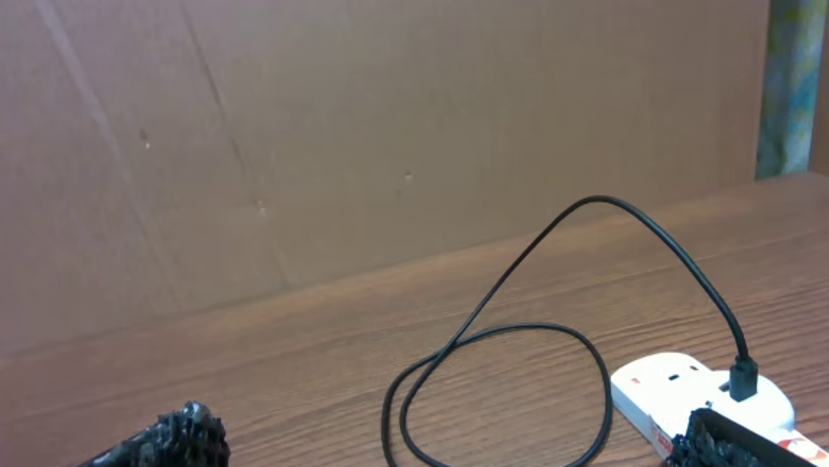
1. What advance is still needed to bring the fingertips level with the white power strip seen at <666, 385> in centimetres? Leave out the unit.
17.7
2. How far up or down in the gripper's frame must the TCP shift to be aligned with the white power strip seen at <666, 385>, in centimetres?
13.5 down
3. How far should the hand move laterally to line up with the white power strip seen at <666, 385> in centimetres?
13.8 to the right
